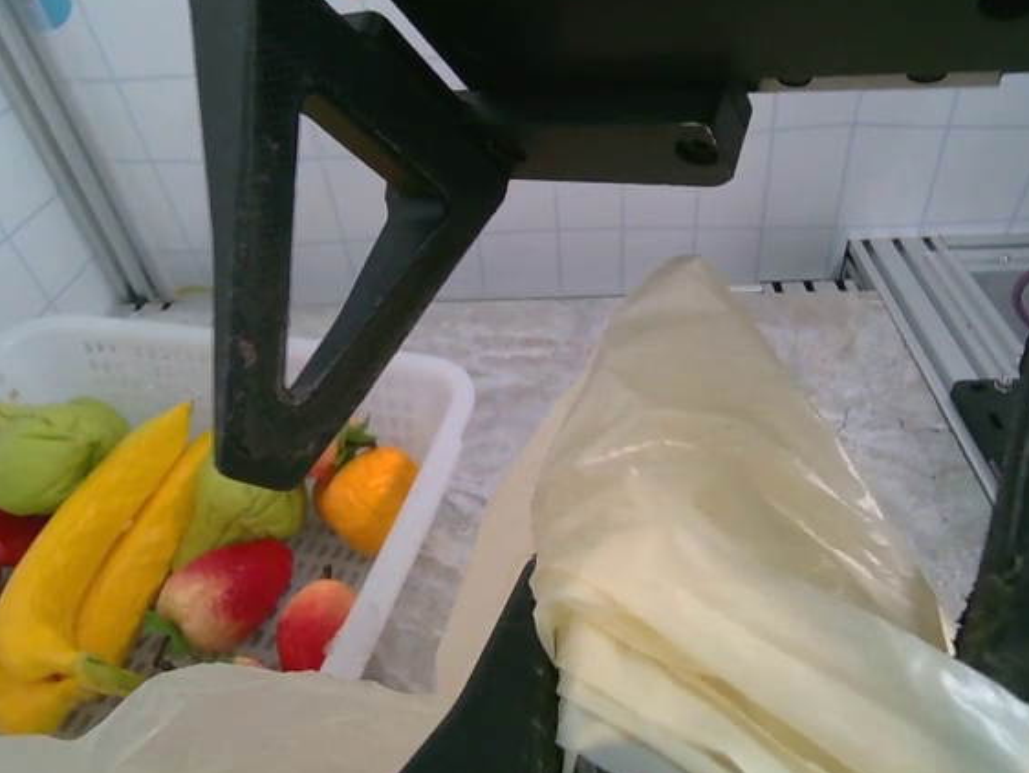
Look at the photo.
Q: depth of the white plastic basket
Answer in inches. A rough figure will do. Digits only.
A: 17
Q: What's the actual width across the red strawberry? Answer in inches. A rough figure will do. Digits only.
A: 3
Q: I'd like the distance from the camera to the yellow banana. Answer in inches. A rough figure will do. Digits only.
A: 15
